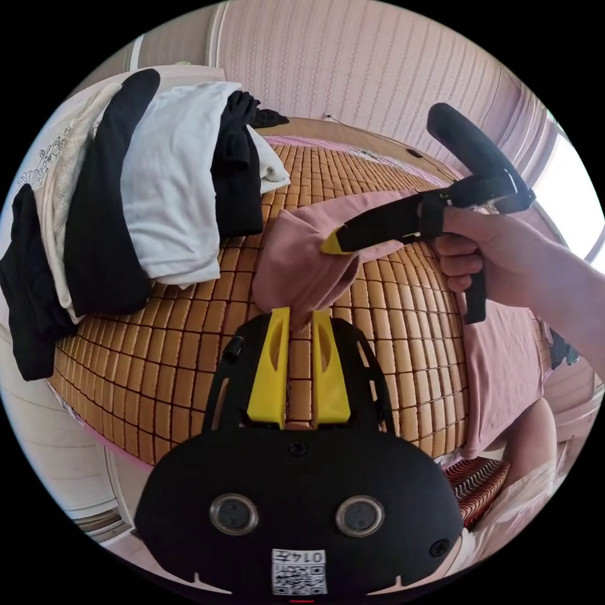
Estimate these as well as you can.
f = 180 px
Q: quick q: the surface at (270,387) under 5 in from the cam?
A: yes
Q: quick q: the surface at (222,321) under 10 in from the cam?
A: yes
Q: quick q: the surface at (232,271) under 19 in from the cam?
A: yes
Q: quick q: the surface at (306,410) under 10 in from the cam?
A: yes
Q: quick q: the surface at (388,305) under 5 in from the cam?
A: no
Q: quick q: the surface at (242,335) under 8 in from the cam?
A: yes
